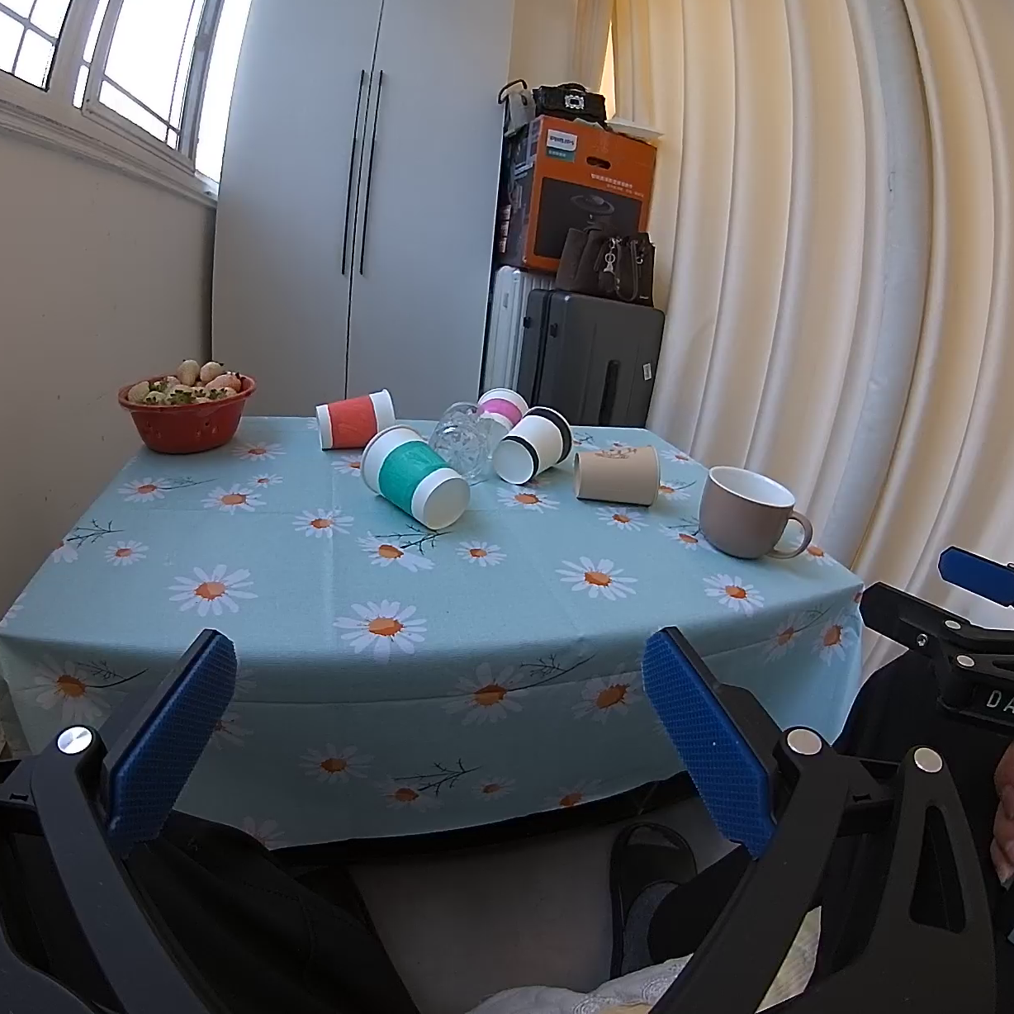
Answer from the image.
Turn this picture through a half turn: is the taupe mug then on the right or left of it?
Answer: left
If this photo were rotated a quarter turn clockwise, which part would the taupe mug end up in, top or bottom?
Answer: bottom
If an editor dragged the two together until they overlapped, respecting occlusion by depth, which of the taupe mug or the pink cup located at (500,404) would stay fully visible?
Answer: the taupe mug
